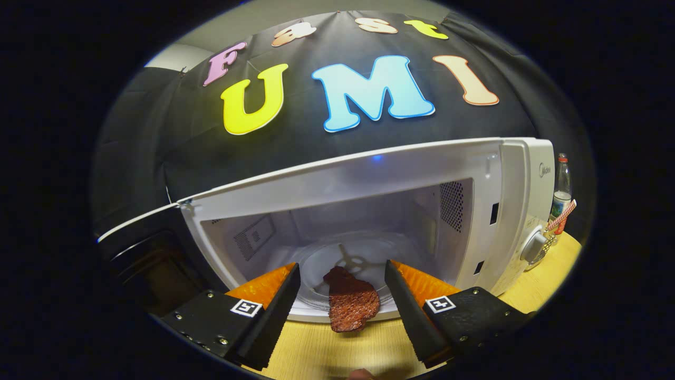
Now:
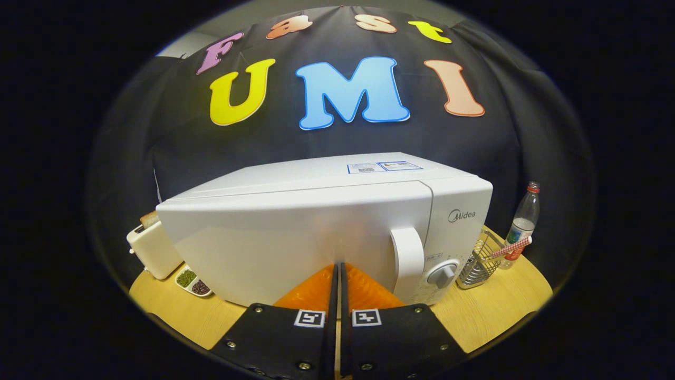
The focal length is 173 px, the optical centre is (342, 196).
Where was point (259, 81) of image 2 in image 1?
[274, 86]
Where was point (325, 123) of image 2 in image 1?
[351, 123]
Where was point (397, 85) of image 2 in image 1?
[415, 80]
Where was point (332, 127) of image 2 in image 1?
[359, 127]
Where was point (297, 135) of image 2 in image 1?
[323, 138]
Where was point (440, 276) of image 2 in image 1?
[532, 248]
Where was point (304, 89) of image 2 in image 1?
[324, 91]
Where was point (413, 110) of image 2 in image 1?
[436, 103]
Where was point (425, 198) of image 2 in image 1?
[521, 148]
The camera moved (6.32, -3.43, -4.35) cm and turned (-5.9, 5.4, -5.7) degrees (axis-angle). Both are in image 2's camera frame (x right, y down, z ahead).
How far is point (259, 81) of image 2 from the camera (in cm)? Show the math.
Match in image 1: (274, 86)
Lens distortion: too large to triangulate
Depth by eye ~ 42.5 cm
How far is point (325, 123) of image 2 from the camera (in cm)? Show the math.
Match in image 1: (351, 123)
Lens distortion: too large to triangulate
Depth by eye ~ 47.1 cm
